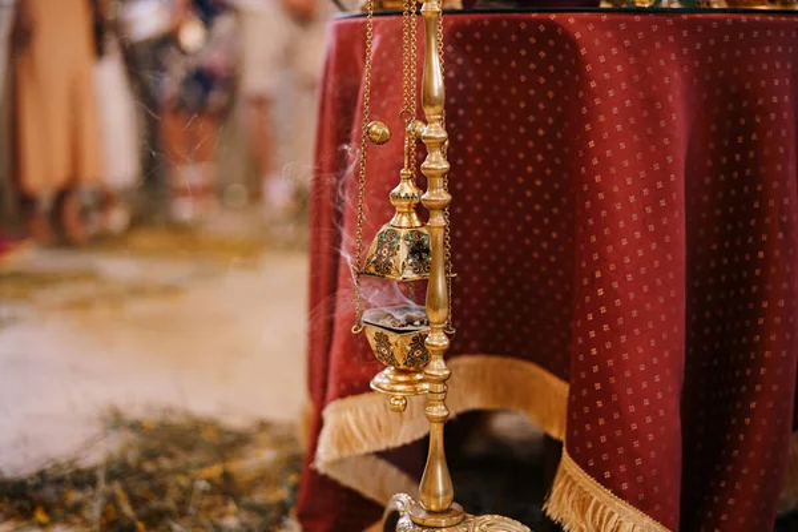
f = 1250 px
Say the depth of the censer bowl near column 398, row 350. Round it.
Around 1.57 meters.
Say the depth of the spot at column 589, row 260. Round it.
Around 1.63 meters.
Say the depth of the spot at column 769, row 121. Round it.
Around 1.68 meters.
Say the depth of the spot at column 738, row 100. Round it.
Around 1.68 meters.
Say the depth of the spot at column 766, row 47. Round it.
Around 1.67 meters.
